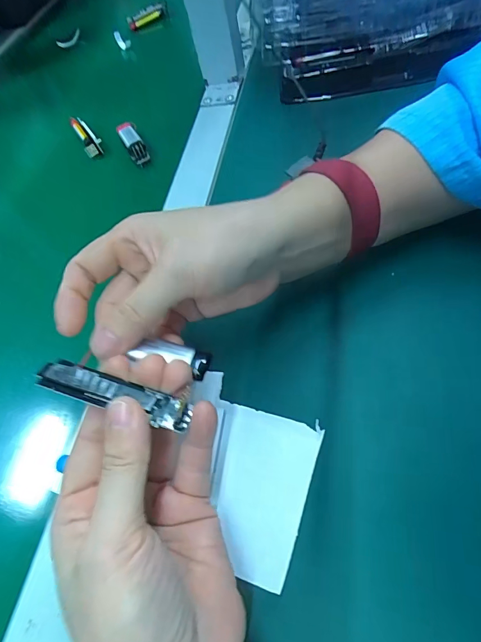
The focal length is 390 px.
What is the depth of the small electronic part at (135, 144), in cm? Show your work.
Opposite edges: (122, 123), (145, 164)
Physical size ≈ 4.9 cm
Apparent size = √((145 − 122)² + (164 − 123)²) = 47 px
Distance from the camera = focal length × physical size ÷ apparent size = 390 × 4.9 ÷ 47 = 40.7 cm
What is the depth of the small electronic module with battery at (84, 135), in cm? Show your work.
Opposite edges: (77, 117), (99, 156)
Physical size ≈ 5.0 cm
Apparent size = √((99 − 77)² + (156 − 117)²) = 45 px
Distance from the camera = focal length × physical size ÷ apparent size = 390 × 5.0 ÷ 45 = 43.3 cm
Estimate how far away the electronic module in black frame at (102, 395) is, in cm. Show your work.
Opposite edges: (40, 370), (190, 421)
Physical size ≈ 6.9 cm
Apparent size = √((190 − 40)² + (421 − 370)²) = 158 px
Distance from the camera = focal length × physical size ÷ apparent size = 390 × 6.9 ÷ 158 = 17.0 cm
